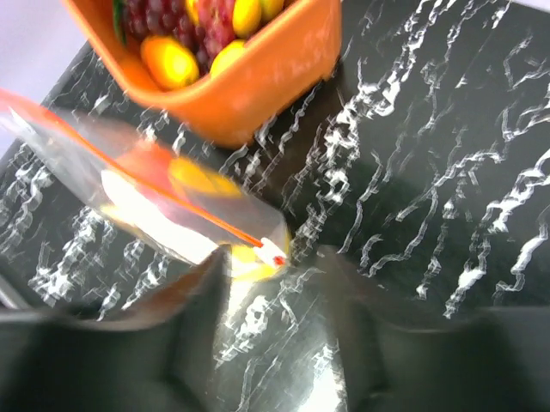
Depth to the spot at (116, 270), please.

approximately 486 millimeters

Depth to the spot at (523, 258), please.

approximately 366 millimeters

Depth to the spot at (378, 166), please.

approximately 428 millimeters

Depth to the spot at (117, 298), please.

approximately 476 millimeters

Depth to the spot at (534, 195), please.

approximately 377 millimeters

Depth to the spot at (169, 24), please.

approximately 441 millimeters

